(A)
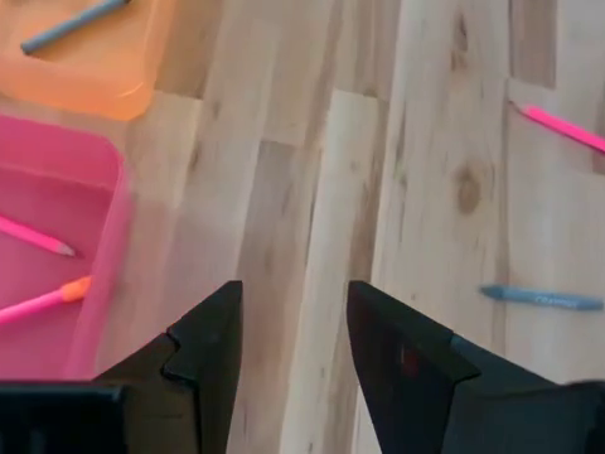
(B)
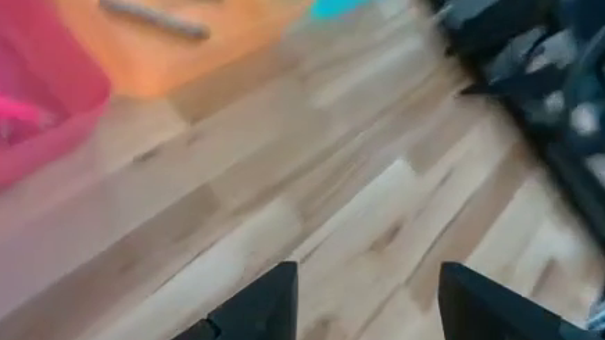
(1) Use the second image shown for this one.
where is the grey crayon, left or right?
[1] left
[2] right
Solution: [1]
